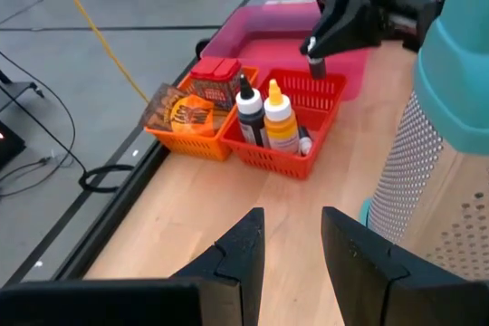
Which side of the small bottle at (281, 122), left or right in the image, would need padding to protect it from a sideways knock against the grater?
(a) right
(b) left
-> (a) right
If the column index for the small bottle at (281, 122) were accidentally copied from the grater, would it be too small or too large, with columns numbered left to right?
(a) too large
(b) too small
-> (a) too large
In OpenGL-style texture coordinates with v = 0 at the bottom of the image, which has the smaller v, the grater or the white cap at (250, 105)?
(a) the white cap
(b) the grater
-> (b) the grater
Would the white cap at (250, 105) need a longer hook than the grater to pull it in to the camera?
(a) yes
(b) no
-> (a) yes
